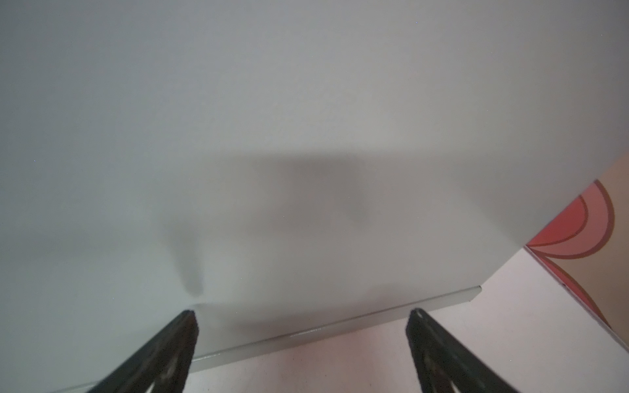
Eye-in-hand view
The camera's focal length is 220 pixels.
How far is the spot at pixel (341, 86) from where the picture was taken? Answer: About 53mm.
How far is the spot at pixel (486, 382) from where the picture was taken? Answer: About 60mm.
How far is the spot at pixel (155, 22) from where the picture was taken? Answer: About 39mm.
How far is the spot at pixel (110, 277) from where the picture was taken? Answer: About 79mm.
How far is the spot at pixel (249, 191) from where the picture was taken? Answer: About 68mm.
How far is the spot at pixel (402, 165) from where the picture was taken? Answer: About 74mm.
